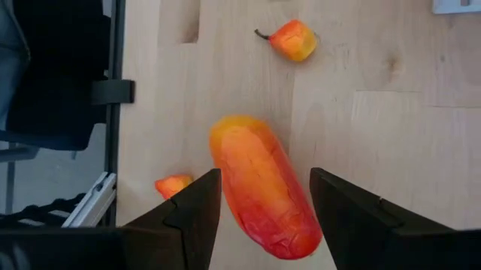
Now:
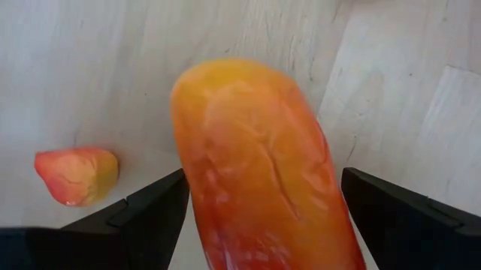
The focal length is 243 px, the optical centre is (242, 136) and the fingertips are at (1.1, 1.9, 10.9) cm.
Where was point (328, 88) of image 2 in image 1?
[292, 118]
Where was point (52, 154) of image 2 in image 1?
[162, 180]
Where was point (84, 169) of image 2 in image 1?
[178, 184]
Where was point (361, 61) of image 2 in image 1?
[306, 99]
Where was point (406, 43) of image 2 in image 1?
[328, 85]
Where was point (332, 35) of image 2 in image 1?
[288, 89]
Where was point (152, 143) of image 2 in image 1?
[207, 166]
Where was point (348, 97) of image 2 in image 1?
[304, 121]
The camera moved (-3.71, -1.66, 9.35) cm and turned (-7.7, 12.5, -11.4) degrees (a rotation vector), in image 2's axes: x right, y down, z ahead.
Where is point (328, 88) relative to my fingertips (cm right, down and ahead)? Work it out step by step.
Match in image 1: (292, 118)
Lens distortion: small
Without the rotation = (292, 118) rotated by (7.7, -12.5, 11.4) degrees = (245, 91)
Parallax in x = 245 − 328 = -83 px
Pixels from centre = 245 − 242 = 3 px
Depth = (focal length × move right − pixels from centre × move ahead) / parallax = (243 × (-3.71) − 3 × 9.35) / (-83) = (-901.53 − 28.05) / (-83) = -929.58 / (-83) = 11.2 cm
Right of the camera = (x − centre x) × depth / focal length = (328 − 242) × 11.2 / 243 = 4.0 cm
Down from the camera = (y − centre y) × depth / focal length = (88 − 136) × 11.2 / 243 = -2.2 cm
Offset = (right, down, depth) − fingertips = (4.0, -2.2, 11.2) − (1.1, 1.9, 10.9) = (2.9, -4.1, 0.3) cm
If I closed now, would that point be between the fingertips? no
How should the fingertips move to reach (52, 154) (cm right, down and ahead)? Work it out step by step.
Match in image 1: (162, 180)
Lens distortion: small
Without the rotation = (162, 180) rotated by (7.7, -12.5, 11.4) degrees = (94, 126)
Parallax in x = 94 − 52 = 42 px
Pixels from centre = 94 − 242 = -148 px
Depth = (focal length × move right − pixels from centre × move ahead) / parallax = (243 × (-3.71) − (-148) × 9.35) / 42 = (-901.53 − (-1383.8)) / 42 = 482.27 / 42 = 11.5 cm
Right of the camera = (x − centre x) × depth / focal length = (52 − 242) × 11.5 / 243 = -9.0 cm
Down from the camera = (y − centre y) × depth / focal length = (154 − 136) × 11.5 / 243 = 0.9 cm
Offset = (right, down, depth) − fingertips = (-9.0, 0.9, 11.5) − (1.1, 1.9, 10.9) = (-10.1, -1.0, 0.6) cm
If I closed now, would that point be between the fingertips? no
